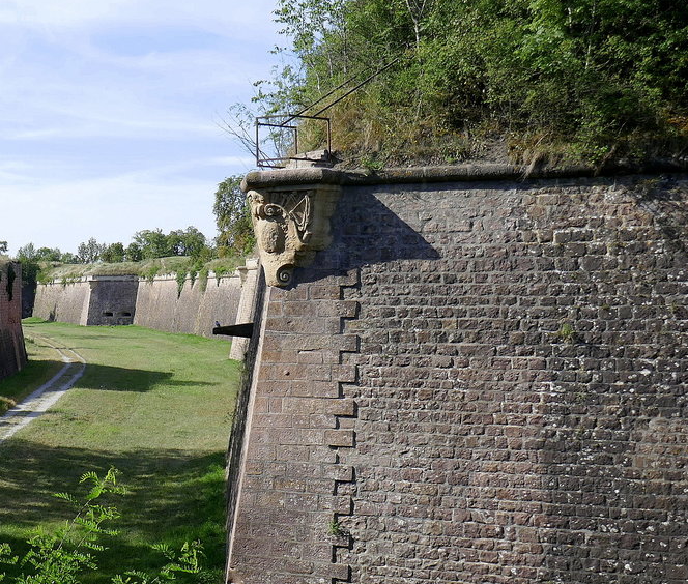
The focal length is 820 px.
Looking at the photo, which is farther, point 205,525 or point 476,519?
point 205,525

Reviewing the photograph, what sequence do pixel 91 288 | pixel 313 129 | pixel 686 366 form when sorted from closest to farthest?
pixel 686 366, pixel 313 129, pixel 91 288

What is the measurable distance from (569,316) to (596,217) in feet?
3.57

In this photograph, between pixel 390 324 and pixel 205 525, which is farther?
pixel 205 525

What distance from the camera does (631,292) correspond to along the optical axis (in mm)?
8641

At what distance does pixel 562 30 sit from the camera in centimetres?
913

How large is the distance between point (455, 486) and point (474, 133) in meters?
3.96

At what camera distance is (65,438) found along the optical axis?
696 inches

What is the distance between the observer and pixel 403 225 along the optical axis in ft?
30.5

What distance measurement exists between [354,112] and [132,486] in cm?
799

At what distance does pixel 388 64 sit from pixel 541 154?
2686 mm

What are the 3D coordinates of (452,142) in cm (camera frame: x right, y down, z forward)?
(122, -171, 937)

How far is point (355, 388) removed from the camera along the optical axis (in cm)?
917

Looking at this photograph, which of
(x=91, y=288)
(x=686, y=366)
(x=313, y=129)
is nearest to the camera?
(x=686, y=366)

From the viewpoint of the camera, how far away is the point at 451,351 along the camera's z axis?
9.00 m

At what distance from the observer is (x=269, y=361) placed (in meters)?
9.48

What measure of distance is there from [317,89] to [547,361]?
6.01m

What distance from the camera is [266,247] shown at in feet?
31.4

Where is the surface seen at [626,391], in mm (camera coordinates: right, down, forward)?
(2861, 1013, 8548)

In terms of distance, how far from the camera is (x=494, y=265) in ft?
29.4

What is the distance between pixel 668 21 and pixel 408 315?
4.35 metres

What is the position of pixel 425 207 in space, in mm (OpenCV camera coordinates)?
(908, -958, 9281)

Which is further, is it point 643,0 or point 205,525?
point 205,525
